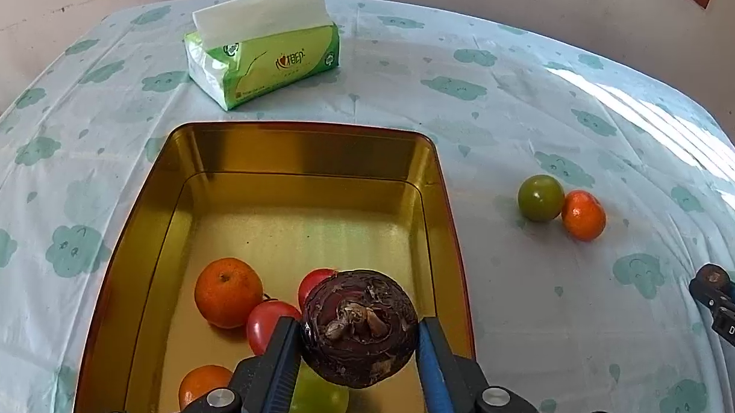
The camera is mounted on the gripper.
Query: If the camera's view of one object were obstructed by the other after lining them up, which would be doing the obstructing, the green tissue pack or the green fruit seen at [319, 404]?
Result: The green fruit.
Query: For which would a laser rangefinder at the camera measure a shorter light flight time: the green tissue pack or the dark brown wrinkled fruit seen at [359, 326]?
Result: The dark brown wrinkled fruit.
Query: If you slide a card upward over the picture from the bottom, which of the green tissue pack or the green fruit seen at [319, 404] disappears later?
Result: The green tissue pack.
